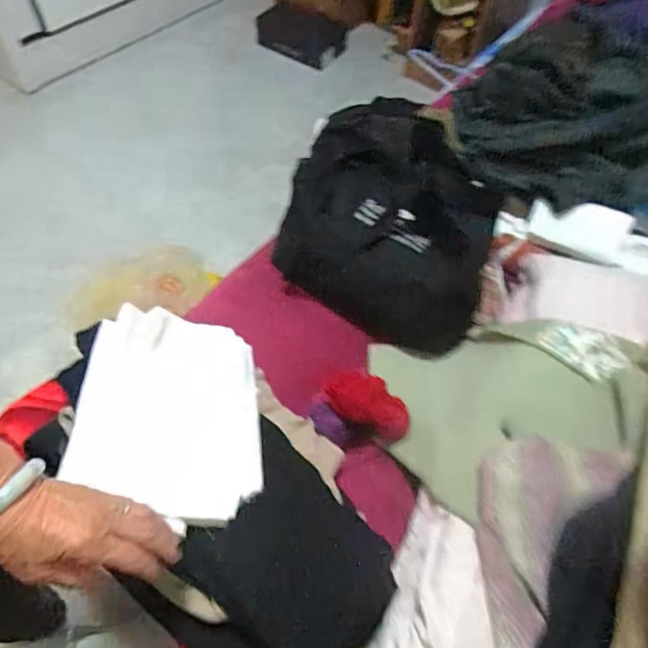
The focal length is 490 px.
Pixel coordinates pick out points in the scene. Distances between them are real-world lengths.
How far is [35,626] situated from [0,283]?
2.867ft

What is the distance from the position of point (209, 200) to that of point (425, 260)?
1.05 metres

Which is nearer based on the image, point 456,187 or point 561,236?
point 456,187

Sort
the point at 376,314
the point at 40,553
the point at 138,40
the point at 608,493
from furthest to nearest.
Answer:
the point at 138,40 > the point at 376,314 > the point at 608,493 > the point at 40,553

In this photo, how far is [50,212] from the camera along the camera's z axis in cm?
167.5

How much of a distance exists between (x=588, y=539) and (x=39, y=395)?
2.227ft

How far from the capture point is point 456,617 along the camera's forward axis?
0.45 m

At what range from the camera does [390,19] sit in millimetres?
1801

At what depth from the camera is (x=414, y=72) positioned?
6.143 feet

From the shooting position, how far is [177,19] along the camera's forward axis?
6.194ft

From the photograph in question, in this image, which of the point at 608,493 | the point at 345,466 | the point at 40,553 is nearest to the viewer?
the point at 40,553

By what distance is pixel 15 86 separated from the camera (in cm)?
175.7

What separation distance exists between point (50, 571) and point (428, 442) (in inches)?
17.41

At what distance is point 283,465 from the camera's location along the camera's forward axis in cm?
59.5

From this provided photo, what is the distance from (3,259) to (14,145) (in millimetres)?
643

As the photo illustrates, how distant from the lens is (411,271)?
754mm

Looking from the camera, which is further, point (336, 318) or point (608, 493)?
point (336, 318)

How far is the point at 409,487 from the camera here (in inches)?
25.20

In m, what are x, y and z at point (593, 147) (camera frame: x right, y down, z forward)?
(0.490, -0.321, 0.896)

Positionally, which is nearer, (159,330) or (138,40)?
(159,330)

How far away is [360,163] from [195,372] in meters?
0.42

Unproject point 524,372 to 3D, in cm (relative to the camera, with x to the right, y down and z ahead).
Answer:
(25.9, 6.2, 63.8)

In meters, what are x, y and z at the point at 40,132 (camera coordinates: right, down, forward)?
(-1.031, -0.695, 1.790)
